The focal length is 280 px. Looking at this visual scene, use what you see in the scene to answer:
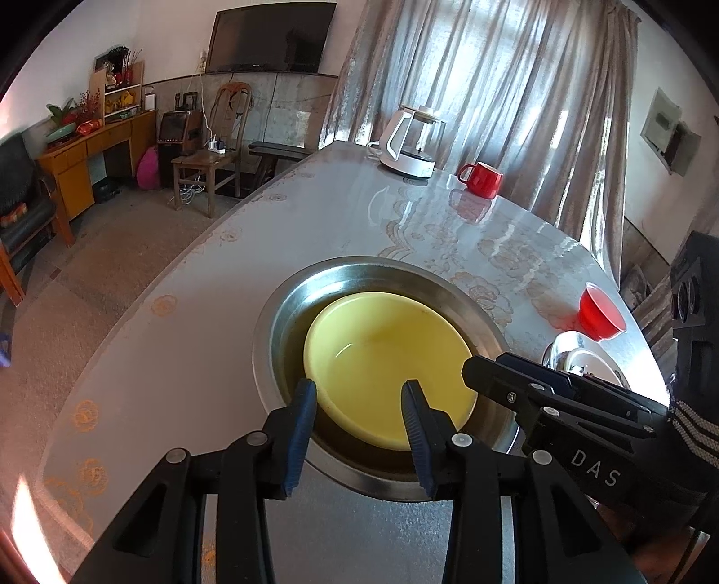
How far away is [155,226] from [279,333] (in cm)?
199.2

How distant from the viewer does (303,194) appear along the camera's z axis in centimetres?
39.3

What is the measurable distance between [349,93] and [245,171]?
39.21 inches

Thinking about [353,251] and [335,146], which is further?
[335,146]

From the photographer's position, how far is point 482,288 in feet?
1.082

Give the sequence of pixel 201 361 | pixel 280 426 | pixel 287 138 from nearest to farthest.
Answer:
pixel 280 426
pixel 201 361
pixel 287 138

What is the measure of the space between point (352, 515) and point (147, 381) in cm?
16.6

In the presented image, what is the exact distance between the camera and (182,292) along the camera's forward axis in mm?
214

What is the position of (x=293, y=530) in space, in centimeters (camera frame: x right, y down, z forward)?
(-3.7, 12.3, 11.9)

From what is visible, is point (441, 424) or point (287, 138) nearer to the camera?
point (441, 424)

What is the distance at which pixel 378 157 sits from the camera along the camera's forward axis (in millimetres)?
653

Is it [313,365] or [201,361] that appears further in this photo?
[201,361]

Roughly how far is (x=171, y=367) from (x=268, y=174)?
192.6 cm

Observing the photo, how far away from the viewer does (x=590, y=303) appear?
0.322 metres

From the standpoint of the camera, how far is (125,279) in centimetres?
112.8

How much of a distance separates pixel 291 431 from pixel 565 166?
202.0 centimetres

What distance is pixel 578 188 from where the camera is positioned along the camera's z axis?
121.3 cm

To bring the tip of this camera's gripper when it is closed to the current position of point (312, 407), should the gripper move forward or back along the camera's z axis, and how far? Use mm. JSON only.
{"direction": "back", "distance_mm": 26}

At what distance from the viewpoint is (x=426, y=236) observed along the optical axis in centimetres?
38.7

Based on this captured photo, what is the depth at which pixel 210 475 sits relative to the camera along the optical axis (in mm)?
63

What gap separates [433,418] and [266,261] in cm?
23.0

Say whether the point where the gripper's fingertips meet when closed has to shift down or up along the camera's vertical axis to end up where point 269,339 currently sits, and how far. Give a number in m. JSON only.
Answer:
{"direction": "up", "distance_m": 0.021}

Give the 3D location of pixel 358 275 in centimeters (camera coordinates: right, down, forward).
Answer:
(0.1, -2.9, 20.5)

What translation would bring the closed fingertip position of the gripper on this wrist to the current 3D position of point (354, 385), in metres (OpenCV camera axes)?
(-0.002, 0.015, 0.057)

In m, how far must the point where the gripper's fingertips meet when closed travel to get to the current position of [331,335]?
0.061

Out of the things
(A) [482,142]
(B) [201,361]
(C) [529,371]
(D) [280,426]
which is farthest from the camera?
(A) [482,142]

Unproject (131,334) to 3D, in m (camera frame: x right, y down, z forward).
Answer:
(-0.185, 0.017, 0.171)
